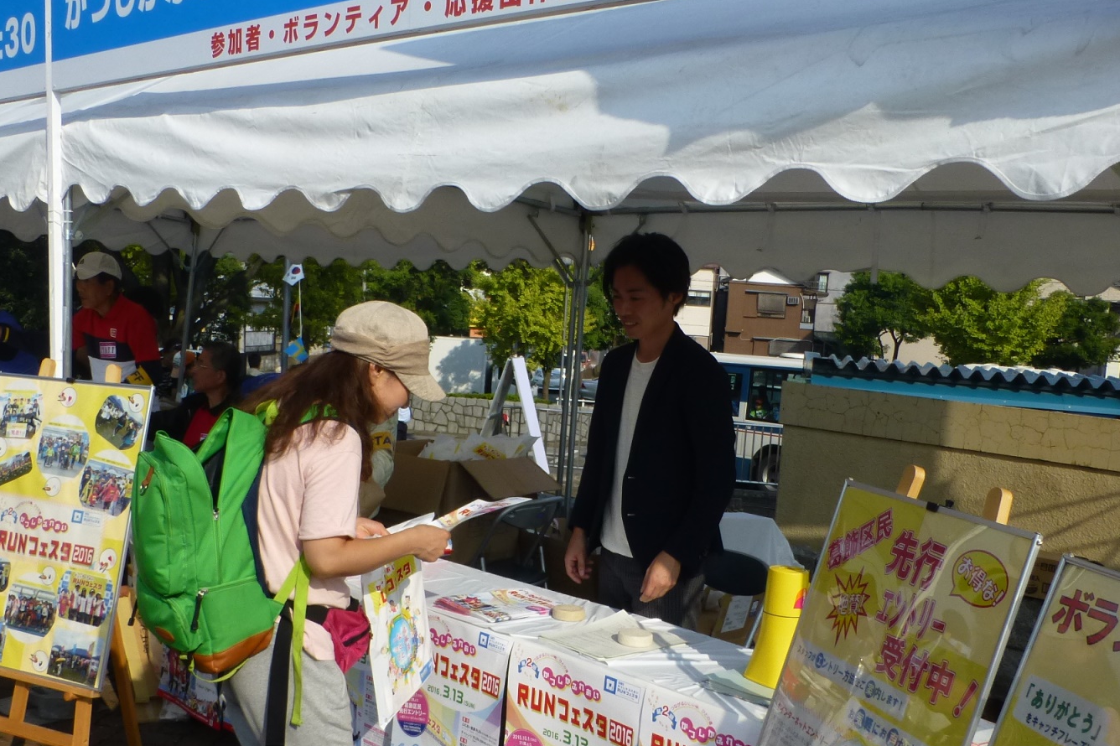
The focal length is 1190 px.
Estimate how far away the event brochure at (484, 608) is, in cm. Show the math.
Opposite edges: (432, 605), (550, 605)
Actual size ≈ 32.8 cm
Size in the image = 550 − 432 = 118 px
Depth = focal length × actual size ÷ size in the image = 1190 × 32.8 ÷ 118 = 330.8 cm
